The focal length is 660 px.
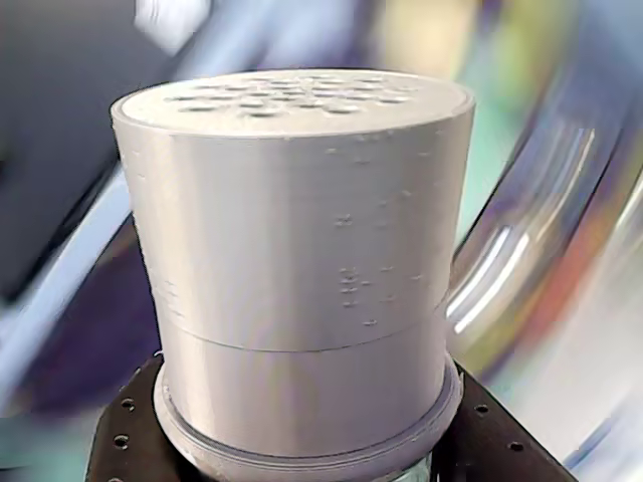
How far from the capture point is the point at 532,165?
0.32 m
